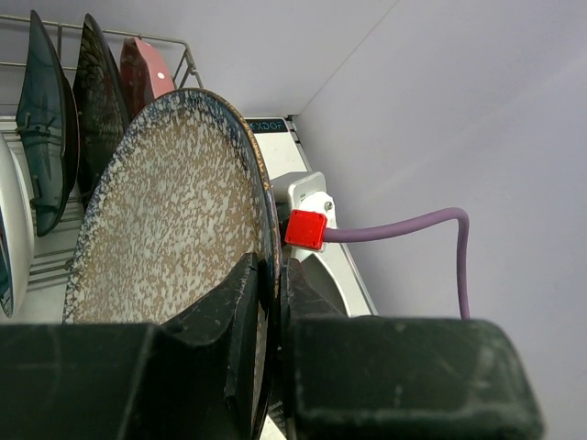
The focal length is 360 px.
<question>From this vantage point, how far off is the spot at pixel (22, 250)?</question>
<answer>27.3 cm</answer>
<question>The spot at pixel (443, 86) and the spot at pixel (298, 206): distance?</question>
<answer>46.7 cm</answer>
<question>i need the depth for the spot at pixel (30, 54)</question>
<answer>35.8 cm</answer>
<question>the depth at the spot at pixel (246, 336)?</question>
<answer>8.3 cm</answer>
<question>How far into the scene is the spot at pixel (443, 86), counting from the camera?</question>
<answer>54.9 cm</answer>
